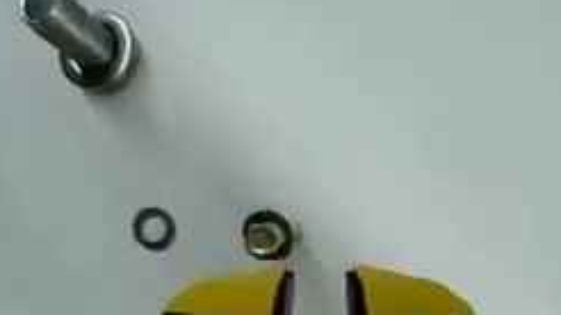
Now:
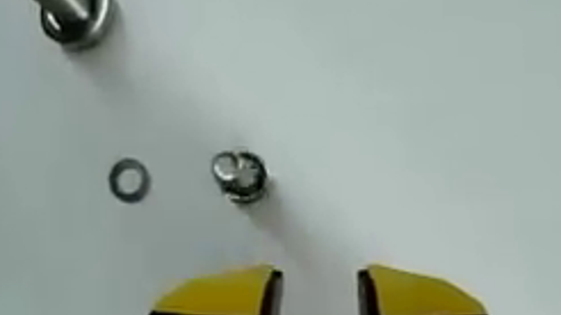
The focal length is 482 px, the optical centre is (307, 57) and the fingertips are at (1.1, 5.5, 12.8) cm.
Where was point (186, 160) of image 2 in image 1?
[212, 208]
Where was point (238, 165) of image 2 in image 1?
[270, 236]
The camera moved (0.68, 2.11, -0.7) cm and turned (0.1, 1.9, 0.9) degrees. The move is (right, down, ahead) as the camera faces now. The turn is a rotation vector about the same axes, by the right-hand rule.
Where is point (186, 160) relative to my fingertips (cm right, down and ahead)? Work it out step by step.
Same point in image 1: (212, 208)
Lens distortion: too large to triangulate
Depth ≈ 19.7 cm
Right of the camera ≈ -5.1 cm
Down from the camera ≈ 4.4 cm
From the fingertips = (right, down, depth) - fingertips = (-5.1, 4.4, 19.7) - (1.1, 5.5, 12.8) = (-6.2, -1.1, 6.9) cm
Between the fingers? no
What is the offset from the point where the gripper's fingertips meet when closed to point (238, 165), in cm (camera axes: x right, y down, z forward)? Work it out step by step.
Same point in image 1: (270, 236)
Lens distortion: too large to triangulate
Depth ≈ 13.9 cm
Right of the camera = (x - centre x) × depth / focal length = (238 - 307) × 13.9 / 482 = -2.0 cm
Down from the camera = (y - centre y) × depth / focal length = (165 - 57) × 13.9 / 482 = 3.1 cm
From the fingertips = (right, down, depth) - fingertips = (-2.0, 3.1, 13.9) - (1.1, 5.5, 12.8) = (-3.1, -2.4, 1.1) cm
Between the fingers? no
